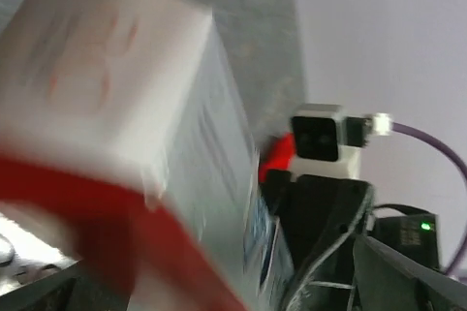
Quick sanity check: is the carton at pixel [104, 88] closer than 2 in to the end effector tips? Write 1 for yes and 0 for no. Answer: 0
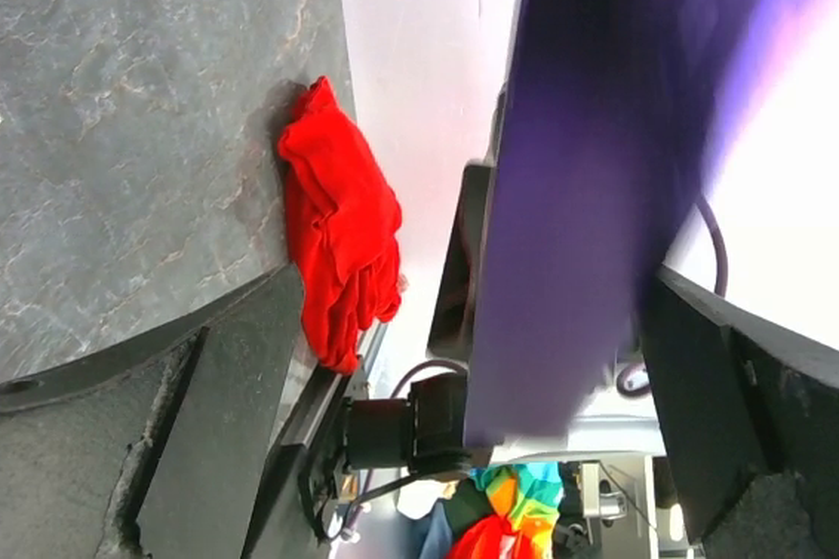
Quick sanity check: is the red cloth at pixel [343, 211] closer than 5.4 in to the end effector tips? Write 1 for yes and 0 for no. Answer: 0
